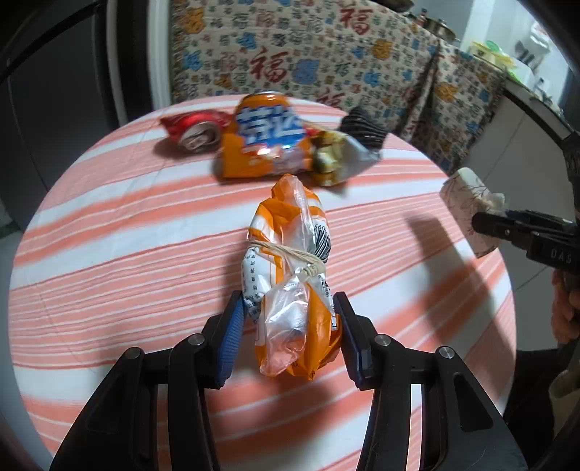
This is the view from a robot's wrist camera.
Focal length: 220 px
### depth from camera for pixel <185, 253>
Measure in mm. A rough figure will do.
about 145 mm

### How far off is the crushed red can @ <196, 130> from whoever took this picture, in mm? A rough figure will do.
about 182 mm

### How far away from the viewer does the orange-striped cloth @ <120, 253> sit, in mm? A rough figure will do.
about 134 mm

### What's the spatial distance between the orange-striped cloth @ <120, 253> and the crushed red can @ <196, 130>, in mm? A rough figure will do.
about 130 mm

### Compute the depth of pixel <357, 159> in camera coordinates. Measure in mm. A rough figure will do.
about 174 mm

